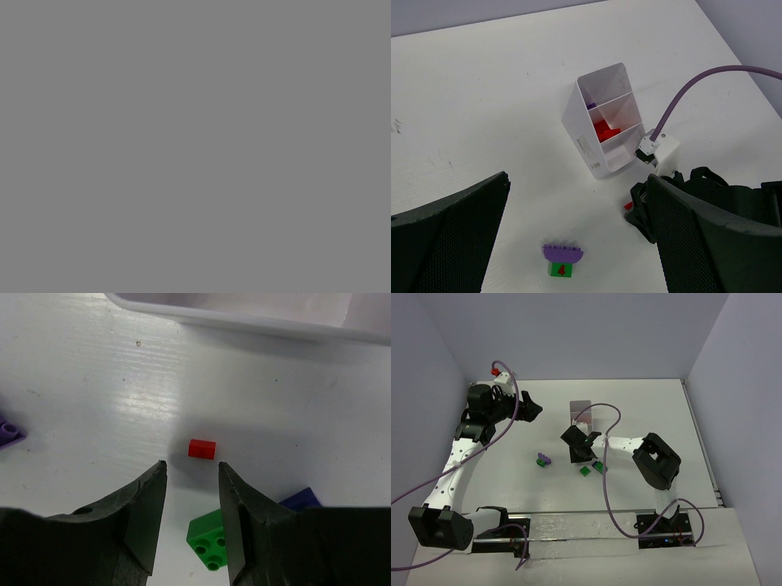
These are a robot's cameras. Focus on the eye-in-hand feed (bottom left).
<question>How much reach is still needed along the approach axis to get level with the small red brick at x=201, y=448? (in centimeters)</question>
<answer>0.8 centimetres.</answer>
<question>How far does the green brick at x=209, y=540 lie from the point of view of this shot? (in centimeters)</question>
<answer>15.8 centimetres.</answer>
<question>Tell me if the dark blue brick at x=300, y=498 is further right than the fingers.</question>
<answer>Yes.</answer>
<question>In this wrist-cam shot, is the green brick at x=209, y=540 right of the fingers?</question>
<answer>Yes.</answer>
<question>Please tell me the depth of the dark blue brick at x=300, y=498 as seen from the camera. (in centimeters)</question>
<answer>15.5 centimetres.</answer>
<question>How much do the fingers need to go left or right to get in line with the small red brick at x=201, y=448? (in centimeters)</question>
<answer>Right by 0.6 centimetres.</answer>
